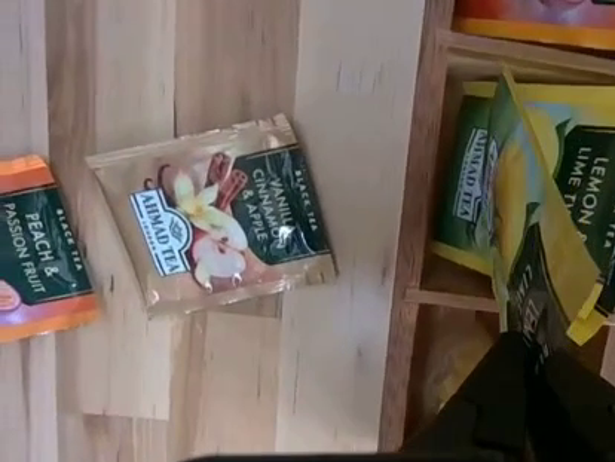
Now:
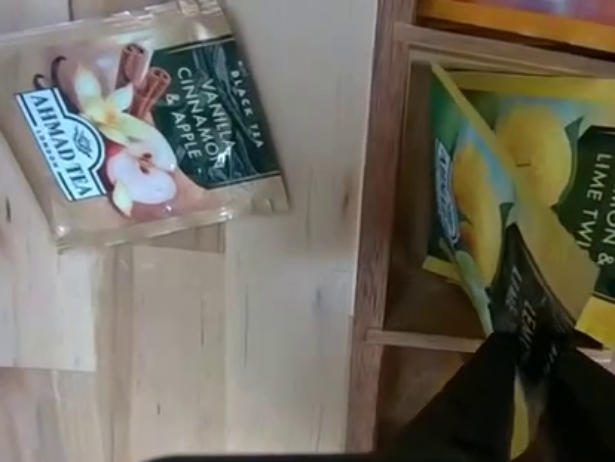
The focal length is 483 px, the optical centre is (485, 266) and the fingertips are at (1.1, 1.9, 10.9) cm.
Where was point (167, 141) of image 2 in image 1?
[241, 227]
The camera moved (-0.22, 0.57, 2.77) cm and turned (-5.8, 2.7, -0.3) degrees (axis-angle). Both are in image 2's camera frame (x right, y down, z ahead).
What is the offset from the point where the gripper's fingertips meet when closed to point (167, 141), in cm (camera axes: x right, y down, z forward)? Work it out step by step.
Match in image 1: (241, 227)
Lens distortion: small
Corrected for the turn = (241, 227) rotated by (5.8, -2.7, 0.3) degrees = (208, 174)
Disparity in x = 208 - 167 = 41 px
Pixels from centre = 208 - 485 = -277 px
Depth = (focal length * move right - pixels from centre * move ahead) / disparity = (483 * (-0.22) - (-277) * 2.77) / 41 = (-106.26 - (-767.29)) / 41 = 661.03 / 41 = 16.1 cm
Right of the camera = (x - centre x) * depth / focal length = (167 - 485) * 16.1 / 483 = -10.6 cm
Down from the camera = (y - centre y) * depth / focal length = (141 - 266) * 16.1 / 483 = -4.2 cm
From the fingertips = (right, down, depth) - fingertips = (-10.6, -4.2, 16.1) - (1.1, 1.9, 10.9) = (-11.7, -6.1, 5.2) cm
Between the fingers? no
